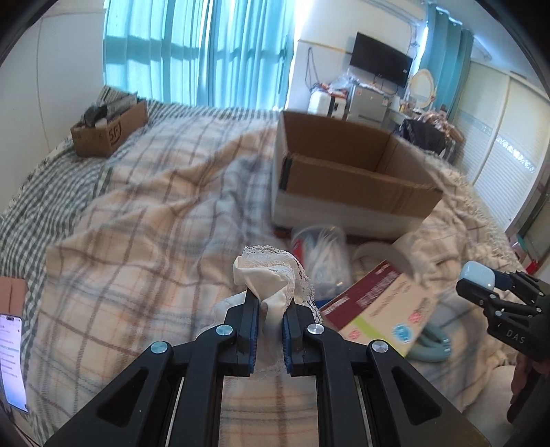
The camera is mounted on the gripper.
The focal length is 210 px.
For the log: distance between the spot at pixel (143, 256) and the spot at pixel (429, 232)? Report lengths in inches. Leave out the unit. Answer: 16.9
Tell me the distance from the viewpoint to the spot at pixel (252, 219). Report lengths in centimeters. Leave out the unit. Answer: 27.6
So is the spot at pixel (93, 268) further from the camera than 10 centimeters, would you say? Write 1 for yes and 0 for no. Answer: 1
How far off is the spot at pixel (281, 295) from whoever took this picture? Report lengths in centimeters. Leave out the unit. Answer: 9.6
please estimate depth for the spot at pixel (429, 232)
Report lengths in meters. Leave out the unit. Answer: 0.290
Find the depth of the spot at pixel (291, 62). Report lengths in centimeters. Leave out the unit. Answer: 163.6
